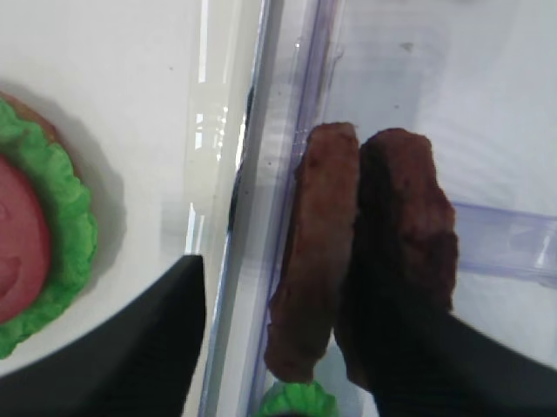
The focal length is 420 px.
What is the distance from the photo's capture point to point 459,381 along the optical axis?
61 mm

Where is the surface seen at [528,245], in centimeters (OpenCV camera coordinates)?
(12.4, 2.5, 21.4)

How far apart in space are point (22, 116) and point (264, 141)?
0.311 ft

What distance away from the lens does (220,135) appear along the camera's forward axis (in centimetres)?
18.8

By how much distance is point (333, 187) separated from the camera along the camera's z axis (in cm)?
11.1

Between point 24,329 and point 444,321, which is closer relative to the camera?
point 444,321

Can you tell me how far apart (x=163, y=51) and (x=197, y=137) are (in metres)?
0.04

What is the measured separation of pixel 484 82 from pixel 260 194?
0.11 meters

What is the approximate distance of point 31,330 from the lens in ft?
0.59

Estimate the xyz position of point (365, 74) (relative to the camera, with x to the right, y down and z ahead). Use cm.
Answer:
(3.8, -5.4, 18.9)

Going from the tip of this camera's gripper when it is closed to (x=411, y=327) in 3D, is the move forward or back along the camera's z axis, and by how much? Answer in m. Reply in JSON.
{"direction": "back", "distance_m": 0.042}

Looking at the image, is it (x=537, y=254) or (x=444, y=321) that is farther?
(x=537, y=254)

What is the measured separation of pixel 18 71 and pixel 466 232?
0.695 ft

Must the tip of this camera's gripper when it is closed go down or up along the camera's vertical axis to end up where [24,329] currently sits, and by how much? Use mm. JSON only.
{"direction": "down", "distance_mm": 31}

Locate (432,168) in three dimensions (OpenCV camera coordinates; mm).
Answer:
(44, -8, 125)

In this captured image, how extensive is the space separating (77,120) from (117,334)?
5.16 inches

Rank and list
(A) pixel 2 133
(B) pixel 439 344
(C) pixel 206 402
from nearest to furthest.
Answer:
(B) pixel 439 344
(A) pixel 2 133
(C) pixel 206 402

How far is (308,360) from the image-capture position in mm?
120

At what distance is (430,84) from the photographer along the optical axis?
0.632 ft

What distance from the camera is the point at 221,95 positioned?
184mm

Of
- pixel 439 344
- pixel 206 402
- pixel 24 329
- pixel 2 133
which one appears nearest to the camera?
pixel 439 344

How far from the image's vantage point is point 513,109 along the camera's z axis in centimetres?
19.9

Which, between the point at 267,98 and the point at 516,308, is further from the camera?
the point at 516,308

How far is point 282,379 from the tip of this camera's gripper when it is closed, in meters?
0.03

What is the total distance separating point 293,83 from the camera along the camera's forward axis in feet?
0.61

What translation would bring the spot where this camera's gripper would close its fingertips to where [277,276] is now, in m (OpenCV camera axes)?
(-0.001, 0.014, 0.083)

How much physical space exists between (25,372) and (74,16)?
15.4 cm
